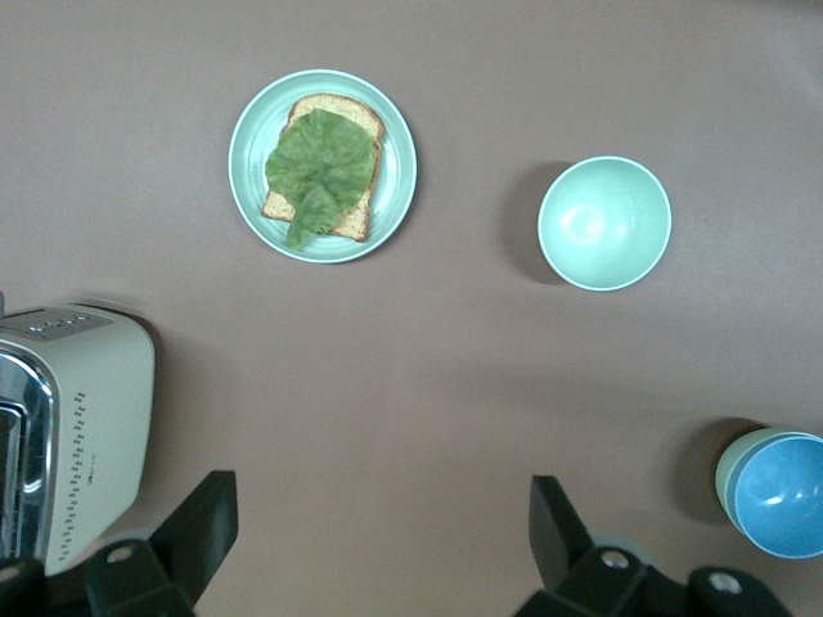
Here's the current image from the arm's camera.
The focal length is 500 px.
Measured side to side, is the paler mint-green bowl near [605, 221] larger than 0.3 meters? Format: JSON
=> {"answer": false}
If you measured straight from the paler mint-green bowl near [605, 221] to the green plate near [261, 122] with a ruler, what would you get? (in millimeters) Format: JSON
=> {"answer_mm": 388}
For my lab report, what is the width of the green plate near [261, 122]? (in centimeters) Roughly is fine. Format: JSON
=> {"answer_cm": 20}
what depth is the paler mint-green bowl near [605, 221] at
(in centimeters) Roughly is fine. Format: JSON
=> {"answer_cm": 55}
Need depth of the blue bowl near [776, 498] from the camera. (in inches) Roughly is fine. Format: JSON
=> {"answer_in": 23}
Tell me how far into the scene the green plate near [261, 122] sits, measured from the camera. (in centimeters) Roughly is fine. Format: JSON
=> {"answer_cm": 53}
